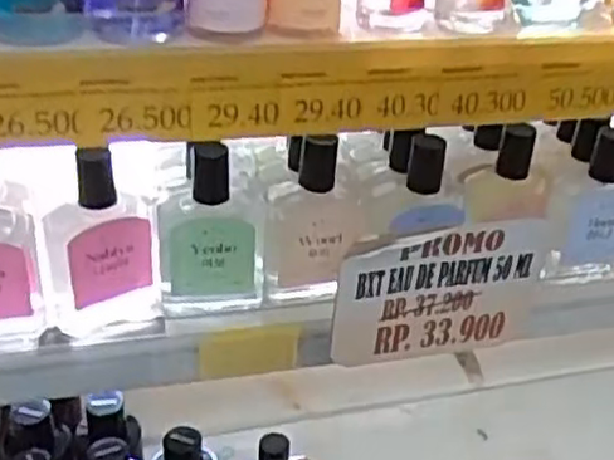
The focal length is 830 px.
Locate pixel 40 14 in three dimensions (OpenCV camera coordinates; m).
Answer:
(-0.116, -0.094, 0.367)

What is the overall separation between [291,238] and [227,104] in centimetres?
15.2

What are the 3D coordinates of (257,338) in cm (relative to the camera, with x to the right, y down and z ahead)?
(-2.9, 6.4, 48.9)

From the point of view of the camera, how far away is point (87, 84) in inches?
13.25

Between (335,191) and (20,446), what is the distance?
31.8 centimetres

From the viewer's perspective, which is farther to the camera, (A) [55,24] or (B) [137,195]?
(B) [137,195]

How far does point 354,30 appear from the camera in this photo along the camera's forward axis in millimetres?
431

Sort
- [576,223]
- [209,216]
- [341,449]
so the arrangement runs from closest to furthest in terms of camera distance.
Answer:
1. [209,216]
2. [576,223]
3. [341,449]

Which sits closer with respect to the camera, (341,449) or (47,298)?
(47,298)

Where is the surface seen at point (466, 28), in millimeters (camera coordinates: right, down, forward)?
(83, -105, 428)

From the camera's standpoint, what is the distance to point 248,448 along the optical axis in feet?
2.385

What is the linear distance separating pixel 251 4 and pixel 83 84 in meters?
0.090

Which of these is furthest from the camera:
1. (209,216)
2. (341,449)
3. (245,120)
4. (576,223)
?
(341,449)

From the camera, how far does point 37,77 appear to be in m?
0.331

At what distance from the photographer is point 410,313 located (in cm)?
49.7

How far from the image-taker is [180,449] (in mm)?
604

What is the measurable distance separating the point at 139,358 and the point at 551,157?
0.948 ft

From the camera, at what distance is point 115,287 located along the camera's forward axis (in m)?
0.486

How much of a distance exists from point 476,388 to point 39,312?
0.461m

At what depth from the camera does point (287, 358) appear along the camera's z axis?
501 millimetres

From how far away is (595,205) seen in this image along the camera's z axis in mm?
511

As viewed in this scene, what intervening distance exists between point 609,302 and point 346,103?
0.271 m

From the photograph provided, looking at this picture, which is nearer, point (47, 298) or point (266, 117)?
point (266, 117)
